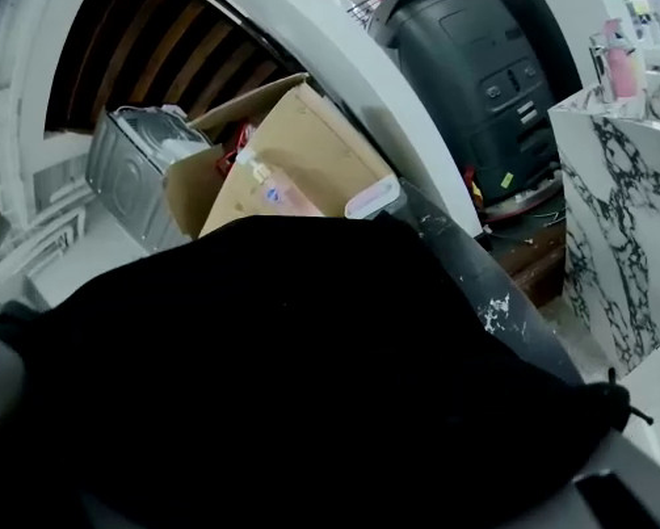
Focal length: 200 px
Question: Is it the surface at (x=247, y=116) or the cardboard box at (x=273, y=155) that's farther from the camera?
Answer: Farther: the surface at (x=247, y=116)

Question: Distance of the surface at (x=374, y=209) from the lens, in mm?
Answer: Roughly 378 mm.

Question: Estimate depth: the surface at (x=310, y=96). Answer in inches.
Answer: 12.5 in or so.

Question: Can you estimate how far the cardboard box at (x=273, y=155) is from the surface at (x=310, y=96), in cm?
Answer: The distance is about 13.9 cm.

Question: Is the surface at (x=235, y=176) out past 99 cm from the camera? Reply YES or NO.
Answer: NO.

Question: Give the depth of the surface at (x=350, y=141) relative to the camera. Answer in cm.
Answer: 37.8 cm, roughly.

